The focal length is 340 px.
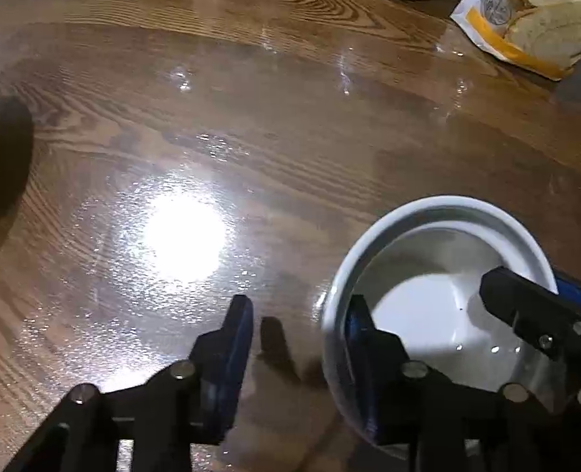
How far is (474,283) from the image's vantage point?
13.1 centimetres

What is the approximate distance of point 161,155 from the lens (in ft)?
0.548

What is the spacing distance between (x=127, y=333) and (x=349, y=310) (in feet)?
0.355

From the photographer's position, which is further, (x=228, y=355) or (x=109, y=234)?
(x=109, y=234)

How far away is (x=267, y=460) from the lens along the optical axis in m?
0.133

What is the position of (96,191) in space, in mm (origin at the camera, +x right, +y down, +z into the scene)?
(-105, -23, 161)

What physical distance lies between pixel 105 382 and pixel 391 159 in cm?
18.6

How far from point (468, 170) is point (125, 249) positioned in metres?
0.187

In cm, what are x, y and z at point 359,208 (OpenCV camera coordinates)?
(3.3, -1.3, 16.3)

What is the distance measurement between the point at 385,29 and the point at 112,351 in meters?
0.253

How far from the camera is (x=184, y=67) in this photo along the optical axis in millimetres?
181

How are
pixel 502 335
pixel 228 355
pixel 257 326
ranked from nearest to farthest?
pixel 228 355 → pixel 502 335 → pixel 257 326

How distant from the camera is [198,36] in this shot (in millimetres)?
188

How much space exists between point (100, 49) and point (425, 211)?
0.234 meters

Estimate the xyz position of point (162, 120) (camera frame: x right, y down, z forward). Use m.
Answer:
(-0.072, -0.063, 0.172)

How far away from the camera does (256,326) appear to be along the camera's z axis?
0.148 metres

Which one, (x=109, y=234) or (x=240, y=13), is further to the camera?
(x=240, y=13)

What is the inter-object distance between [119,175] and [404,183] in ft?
0.493

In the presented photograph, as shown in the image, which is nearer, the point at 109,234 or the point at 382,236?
the point at 382,236

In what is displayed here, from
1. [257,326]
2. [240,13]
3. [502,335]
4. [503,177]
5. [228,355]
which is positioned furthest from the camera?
[240,13]

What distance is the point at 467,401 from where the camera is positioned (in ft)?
0.216

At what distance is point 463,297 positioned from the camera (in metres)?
0.139

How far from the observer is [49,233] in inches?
6.10
